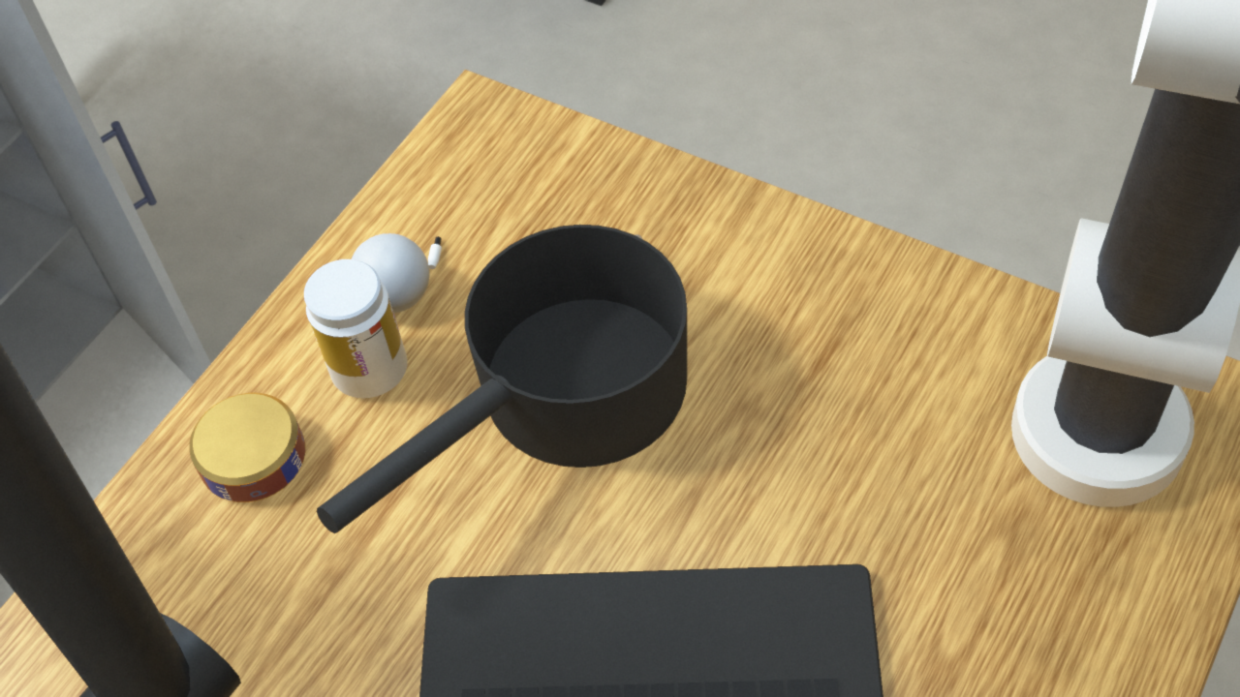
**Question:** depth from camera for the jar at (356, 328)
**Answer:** Approx. 1.17 m

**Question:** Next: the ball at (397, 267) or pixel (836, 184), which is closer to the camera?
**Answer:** The ball at (397, 267)

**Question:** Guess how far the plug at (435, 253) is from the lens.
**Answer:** Approx. 1.32 m

